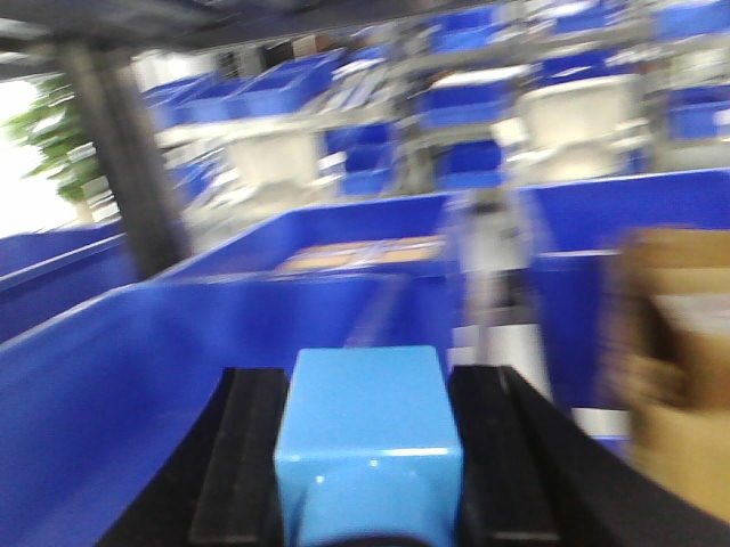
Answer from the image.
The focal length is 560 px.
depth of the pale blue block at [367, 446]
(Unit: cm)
8.5 cm
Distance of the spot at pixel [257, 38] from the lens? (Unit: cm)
87.1 cm
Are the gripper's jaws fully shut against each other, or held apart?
Held apart, around an object
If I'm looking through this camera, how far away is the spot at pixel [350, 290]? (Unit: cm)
56.6 cm
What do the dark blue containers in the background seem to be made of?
Plastic
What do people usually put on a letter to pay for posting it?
A postage stamp
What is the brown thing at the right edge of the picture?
It looks like a cardboard box
